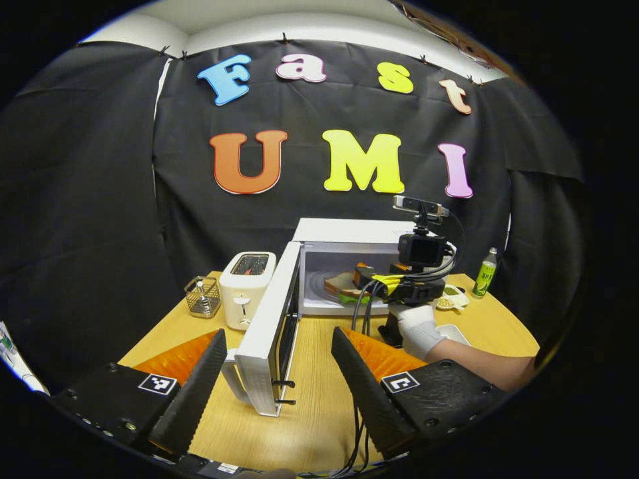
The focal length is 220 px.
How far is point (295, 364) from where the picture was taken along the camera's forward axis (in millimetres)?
366

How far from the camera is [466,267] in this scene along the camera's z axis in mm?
885

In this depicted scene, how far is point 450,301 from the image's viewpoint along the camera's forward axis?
0.580m

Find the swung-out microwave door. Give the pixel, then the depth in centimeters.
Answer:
(270, 332), 17.6 centimeters

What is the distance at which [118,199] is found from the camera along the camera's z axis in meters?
0.486

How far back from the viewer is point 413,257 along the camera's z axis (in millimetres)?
321

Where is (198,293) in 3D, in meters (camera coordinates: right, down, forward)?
(-0.295, 0.154, 0.447)

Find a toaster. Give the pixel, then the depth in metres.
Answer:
(246, 289), 0.412 metres

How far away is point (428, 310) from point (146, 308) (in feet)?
3.184

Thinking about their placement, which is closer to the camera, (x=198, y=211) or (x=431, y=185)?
(x=198, y=211)

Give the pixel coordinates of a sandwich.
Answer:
[348, 287]

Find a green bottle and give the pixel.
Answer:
(483, 271)

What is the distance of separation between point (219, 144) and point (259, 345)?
806 mm

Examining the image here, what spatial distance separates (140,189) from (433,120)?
1.310 metres

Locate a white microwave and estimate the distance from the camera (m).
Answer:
(355,233), 0.532 m

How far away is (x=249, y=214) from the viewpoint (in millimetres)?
770

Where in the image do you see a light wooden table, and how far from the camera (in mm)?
(318, 398), 280 mm

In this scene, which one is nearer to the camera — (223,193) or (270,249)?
(223,193)

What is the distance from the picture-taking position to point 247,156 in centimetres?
71.5

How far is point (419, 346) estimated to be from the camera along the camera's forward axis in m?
0.255

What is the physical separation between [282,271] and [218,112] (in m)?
0.790

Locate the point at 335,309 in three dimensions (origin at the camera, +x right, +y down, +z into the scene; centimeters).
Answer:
(4.6, 20.6, 52.6)
